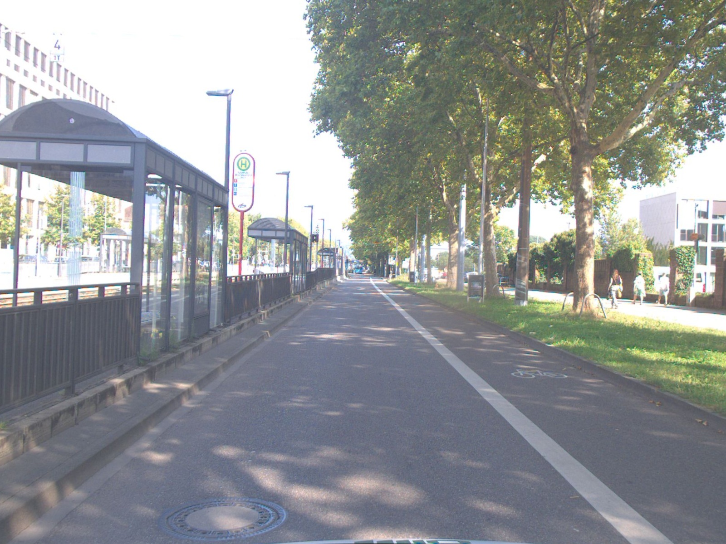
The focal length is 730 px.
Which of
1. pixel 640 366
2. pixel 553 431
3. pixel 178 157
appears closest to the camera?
pixel 553 431

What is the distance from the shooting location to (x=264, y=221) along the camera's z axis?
3056 centimetres

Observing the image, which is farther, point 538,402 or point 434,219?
point 434,219

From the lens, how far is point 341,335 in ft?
55.3

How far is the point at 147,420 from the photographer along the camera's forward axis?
6.77 m

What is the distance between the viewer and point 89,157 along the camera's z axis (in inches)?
339

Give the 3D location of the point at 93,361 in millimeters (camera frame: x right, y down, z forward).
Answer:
(-2609, 831, 7138)

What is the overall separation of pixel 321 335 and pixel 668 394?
370 inches

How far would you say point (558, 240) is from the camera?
56.2m

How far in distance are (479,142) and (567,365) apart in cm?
2391

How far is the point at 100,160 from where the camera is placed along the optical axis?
28.4 feet

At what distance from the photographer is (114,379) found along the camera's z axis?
25.6 feet

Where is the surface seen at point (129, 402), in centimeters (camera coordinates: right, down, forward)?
(-239, 128, 757)

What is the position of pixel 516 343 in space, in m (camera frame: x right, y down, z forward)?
(3.17, 1.42, 15.10)

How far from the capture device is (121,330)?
25.9ft

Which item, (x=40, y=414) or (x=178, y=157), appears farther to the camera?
(x=178, y=157)

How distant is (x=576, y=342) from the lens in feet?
43.8

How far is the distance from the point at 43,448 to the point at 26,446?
245mm

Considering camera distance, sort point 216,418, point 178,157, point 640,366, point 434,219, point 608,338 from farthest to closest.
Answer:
1. point 434,219
2. point 608,338
3. point 178,157
4. point 640,366
5. point 216,418

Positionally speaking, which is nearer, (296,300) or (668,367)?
(668,367)

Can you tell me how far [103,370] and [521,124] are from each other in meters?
23.7

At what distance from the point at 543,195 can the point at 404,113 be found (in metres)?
19.2

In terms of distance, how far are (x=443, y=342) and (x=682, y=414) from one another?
7.69 meters
